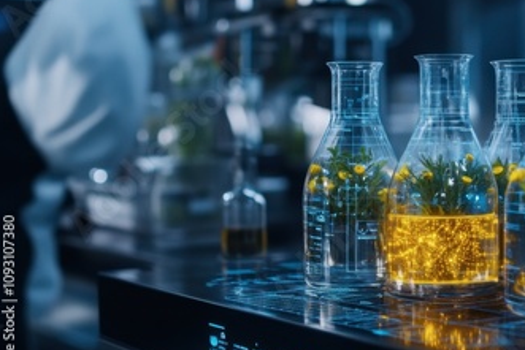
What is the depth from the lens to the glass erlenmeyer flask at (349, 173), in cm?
107.2
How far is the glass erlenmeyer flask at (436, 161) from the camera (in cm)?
97.1
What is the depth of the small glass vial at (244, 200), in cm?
141.4
